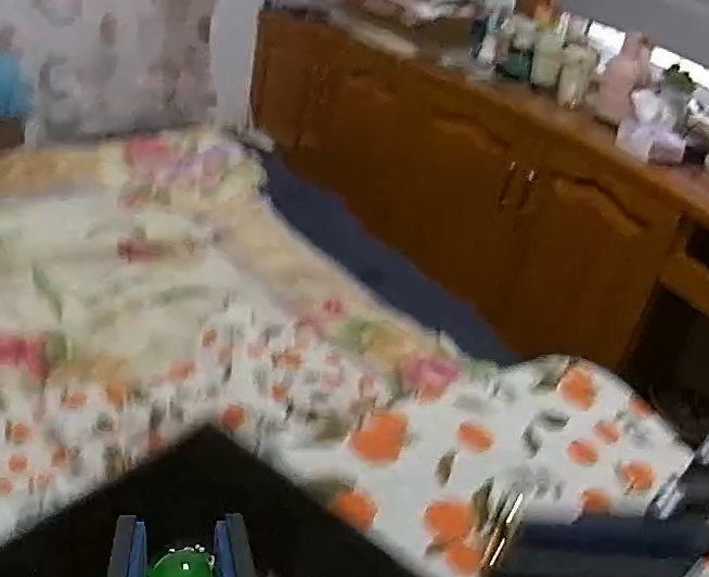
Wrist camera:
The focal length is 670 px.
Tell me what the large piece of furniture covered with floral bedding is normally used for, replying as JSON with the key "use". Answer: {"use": "sleeping or resting"}
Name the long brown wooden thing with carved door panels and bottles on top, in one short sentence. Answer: It is a wooden cabinet.
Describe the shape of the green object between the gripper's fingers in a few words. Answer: Rounded, like a ball or dome
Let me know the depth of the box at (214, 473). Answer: Around 0.24 m
